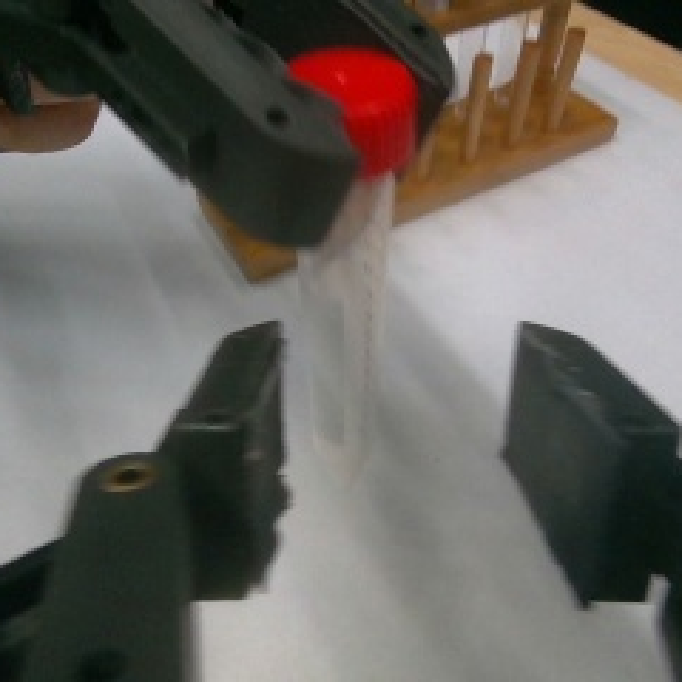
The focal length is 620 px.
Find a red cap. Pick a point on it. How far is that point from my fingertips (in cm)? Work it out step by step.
Where the fingertips would meet: at (386, 376), depth ~ 11.2 cm
Red cap: at (362, 78), depth ~ 9.0 cm
Ahead = object depth - fingertip depth = 9.0 - 11.2 = -2.2 cm
Right of the fingertips ~ -0.5 cm
Down from the fingertips ~ -4.5 cm
Straight-line distance = sqrt(ahead**2 + right**2 + down**2) = sqrt((-2.2)**2 + (-0.5)**2 + (-4.5)**2) = 5.0 cm
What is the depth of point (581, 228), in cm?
32.0
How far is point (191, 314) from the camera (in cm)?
28.8
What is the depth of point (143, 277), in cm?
30.4
